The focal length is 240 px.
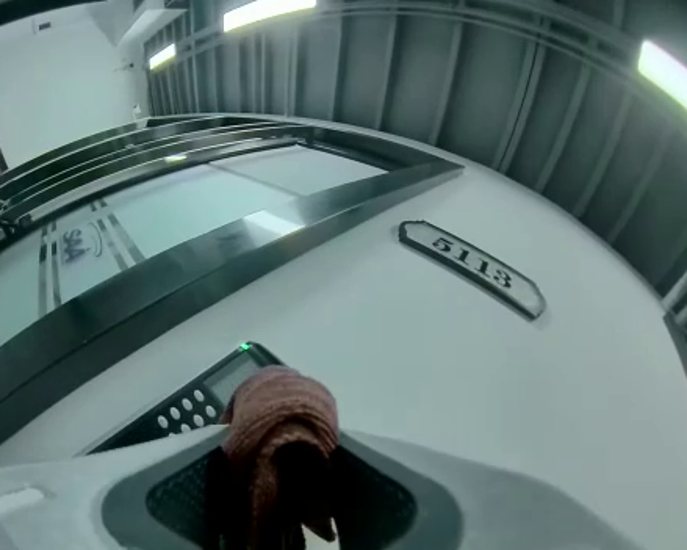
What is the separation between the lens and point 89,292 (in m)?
0.150

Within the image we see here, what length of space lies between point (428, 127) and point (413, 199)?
1549 millimetres

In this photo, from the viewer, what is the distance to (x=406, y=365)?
20.9 cm

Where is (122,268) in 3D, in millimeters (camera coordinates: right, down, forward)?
(-370, -24, 296)

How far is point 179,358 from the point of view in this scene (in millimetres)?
162

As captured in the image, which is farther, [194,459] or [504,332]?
[504,332]

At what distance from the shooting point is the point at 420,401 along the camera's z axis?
0.183 metres

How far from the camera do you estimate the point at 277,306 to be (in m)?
0.234

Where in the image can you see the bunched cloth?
(279,434)

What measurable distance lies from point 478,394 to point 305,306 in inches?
7.40

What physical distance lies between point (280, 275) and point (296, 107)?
2.505 m

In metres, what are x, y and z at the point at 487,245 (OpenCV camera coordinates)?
(0.285, -0.063, 0.459)

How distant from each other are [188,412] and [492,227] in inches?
25.89

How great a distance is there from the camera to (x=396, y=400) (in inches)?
7.07

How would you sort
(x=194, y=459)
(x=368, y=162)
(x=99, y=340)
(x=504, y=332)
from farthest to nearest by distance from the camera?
1. (x=368, y=162)
2. (x=504, y=332)
3. (x=99, y=340)
4. (x=194, y=459)

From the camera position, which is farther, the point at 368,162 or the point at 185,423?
the point at 368,162

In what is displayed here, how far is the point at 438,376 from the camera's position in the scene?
0.206 metres

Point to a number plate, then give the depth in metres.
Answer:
[470,270], 0.356 metres

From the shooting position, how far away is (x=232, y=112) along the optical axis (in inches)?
100.60
